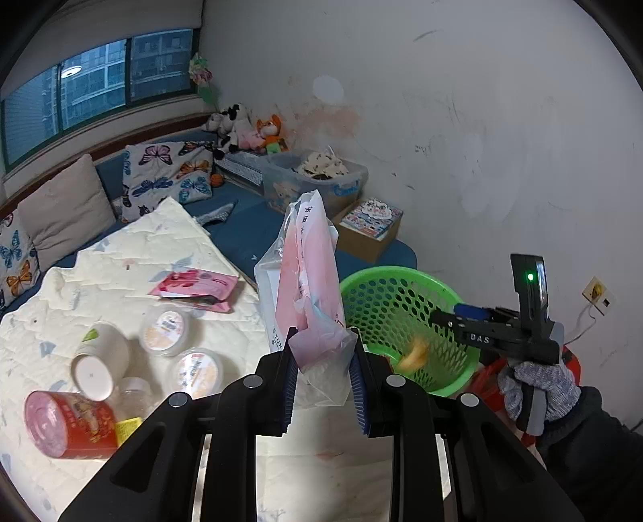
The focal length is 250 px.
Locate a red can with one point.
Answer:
[70, 424]

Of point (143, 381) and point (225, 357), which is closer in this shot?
point (143, 381)

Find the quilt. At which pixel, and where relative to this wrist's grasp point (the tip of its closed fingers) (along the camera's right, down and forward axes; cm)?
(133,249), offset (-37.1, -8.2, 25.7)

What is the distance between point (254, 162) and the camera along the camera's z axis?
1.206m

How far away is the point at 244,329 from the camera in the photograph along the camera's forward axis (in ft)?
0.978

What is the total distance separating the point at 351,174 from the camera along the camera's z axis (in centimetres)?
92.6

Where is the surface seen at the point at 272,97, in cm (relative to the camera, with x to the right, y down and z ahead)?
(-27.9, -102.4, 115.5)

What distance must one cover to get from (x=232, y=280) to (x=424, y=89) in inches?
35.68

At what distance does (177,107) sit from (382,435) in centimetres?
244.1

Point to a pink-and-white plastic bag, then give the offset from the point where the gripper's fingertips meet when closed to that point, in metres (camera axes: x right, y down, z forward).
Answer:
(306, 273), offset (-0.007, -0.035, -0.007)

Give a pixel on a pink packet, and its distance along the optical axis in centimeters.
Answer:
(197, 287), 29.9 centimeters

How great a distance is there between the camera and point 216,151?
4.423ft

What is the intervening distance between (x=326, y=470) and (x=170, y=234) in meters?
0.472

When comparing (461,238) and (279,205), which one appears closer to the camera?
(461,238)

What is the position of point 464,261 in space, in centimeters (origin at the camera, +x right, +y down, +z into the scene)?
(58.2, -4.8, 87.9)

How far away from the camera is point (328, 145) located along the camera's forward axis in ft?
3.569

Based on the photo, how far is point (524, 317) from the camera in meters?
0.179

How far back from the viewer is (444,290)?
436 mm

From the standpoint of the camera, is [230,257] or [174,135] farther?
[174,135]

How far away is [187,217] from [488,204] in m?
0.924

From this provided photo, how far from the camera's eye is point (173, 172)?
3.836 feet
